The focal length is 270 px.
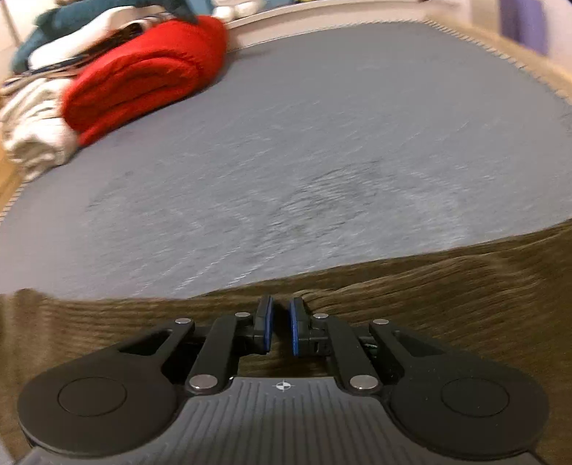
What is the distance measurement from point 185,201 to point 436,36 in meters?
1.145

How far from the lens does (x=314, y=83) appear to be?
25.52 inches

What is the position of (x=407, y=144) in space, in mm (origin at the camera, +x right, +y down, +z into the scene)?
(195, -143, 391)

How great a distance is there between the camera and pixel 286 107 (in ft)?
1.934

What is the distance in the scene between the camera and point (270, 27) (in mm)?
974

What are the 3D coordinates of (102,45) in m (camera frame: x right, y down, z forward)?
(-0.667, -0.687, 0.641)

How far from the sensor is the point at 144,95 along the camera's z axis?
69.8 centimetres

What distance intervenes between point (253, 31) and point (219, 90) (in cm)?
48.7

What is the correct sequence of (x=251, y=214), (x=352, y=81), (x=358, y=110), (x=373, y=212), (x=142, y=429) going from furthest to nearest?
(x=352, y=81) → (x=358, y=110) → (x=251, y=214) → (x=373, y=212) → (x=142, y=429)

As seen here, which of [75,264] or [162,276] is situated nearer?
[162,276]

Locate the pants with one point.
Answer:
(432, 296)

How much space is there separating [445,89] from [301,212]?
0.484m

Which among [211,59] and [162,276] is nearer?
[162,276]

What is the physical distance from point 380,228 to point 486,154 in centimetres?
24.1

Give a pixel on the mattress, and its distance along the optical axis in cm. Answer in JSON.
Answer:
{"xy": [323, 158], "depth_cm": 42.0}

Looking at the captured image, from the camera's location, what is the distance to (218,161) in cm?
50.2

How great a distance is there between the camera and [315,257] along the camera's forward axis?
30.1cm

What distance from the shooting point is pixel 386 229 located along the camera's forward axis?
29.9cm

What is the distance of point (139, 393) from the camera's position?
0.159 ft
